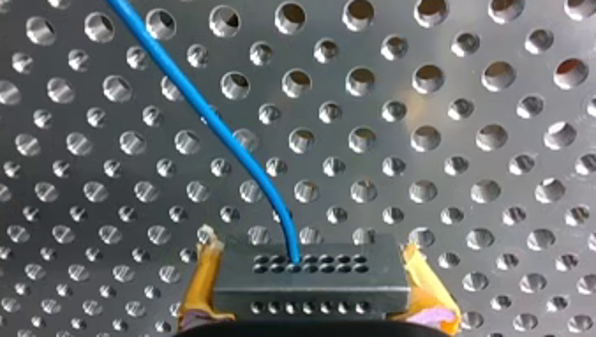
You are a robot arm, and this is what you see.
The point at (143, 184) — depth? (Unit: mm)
Roughly 198 millimeters.
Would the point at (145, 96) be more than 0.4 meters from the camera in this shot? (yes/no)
No
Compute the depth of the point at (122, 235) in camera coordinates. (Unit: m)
Depth: 0.210 meters.
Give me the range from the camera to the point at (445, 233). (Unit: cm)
18.9 centimeters or so.
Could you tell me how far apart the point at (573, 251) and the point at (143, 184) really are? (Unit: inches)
approx 6.2 inches
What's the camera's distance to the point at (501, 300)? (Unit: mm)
About 204 millimeters.
